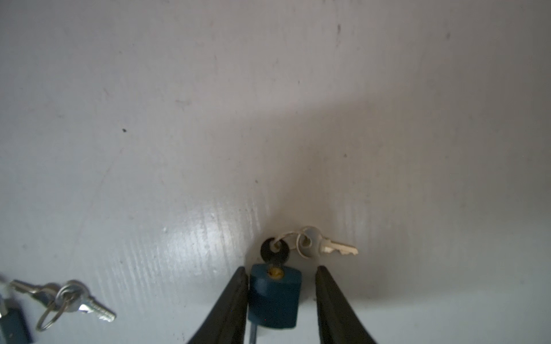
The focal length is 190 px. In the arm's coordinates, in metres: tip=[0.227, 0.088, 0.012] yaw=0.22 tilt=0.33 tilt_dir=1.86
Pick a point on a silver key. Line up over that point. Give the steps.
Silver key: pixel (331, 246)
Going straight down, the gripper lands at: (280, 277)
Offset right in the image ≈ 0.025 m
Offset up in the image ≈ 0.013 m
Image right, in the arm's axes = (cos(yaw), sin(yaw)) = (cos(0.22), sin(0.22)) = (0.976, 0.218)
Image up, in the arm's axes = (-sin(yaw), cos(yaw)) = (-0.218, 0.976)
Move = offset right × image right + offset up × image up = 0.025 × (0.976, 0.218) + 0.013 × (-0.218, 0.976) = (0.022, 0.018) m
New position = tip + move = (0.227, 0.088) + (0.022, 0.018) = (0.249, 0.106) m
Length of the move = √(0.022² + 0.018²) = 0.028 m
Lined up before the move (within 0.02 m)? 0.028 ≥ 0.02, so no
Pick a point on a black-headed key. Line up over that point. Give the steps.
Black-headed key: pixel (275, 251)
Going straight down, the gripper lands at: (280, 277)
Offset right in the image ≈ -0.003 m
Offset up in the image ≈ 0.011 m
Image right, in the arm's axes = (cos(yaw), sin(yaw)) = (cos(0.22), sin(0.22)) = (0.976, 0.218)
Image up, in the arm's axes = (-sin(yaw), cos(yaw)) = (-0.218, 0.976)
Move = offset right × image right + offset up × image up = -0.003 × (0.976, 0.218) + 0.011 × (-0.218, 0.976) = (-0.005, 0.010) m
New position = tip + move = (0.227, 0.088) + (-0.005, 0.010) = (0.222, 0.098) m
Length of the move = √((-0.005)² + 0.010²) = 0.011 m
Lined up before the move (within 0.02 m)? 0.011 < 0.02, so yes
